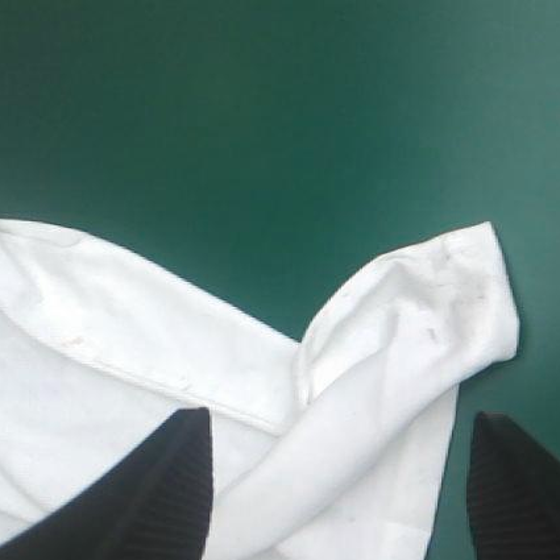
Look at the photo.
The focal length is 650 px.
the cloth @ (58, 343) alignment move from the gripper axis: left: 154 millimetres, down: 85 millimetres
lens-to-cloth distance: 362 millimetres
